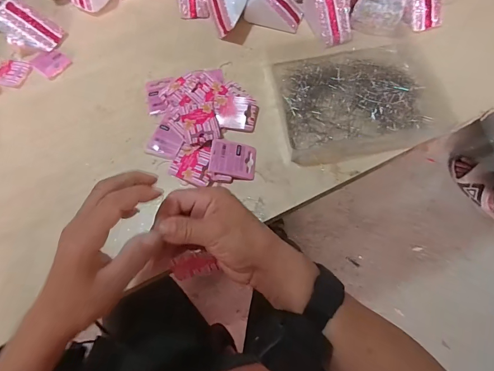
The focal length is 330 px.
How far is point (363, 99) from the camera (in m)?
0.473
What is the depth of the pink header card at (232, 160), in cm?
44.1
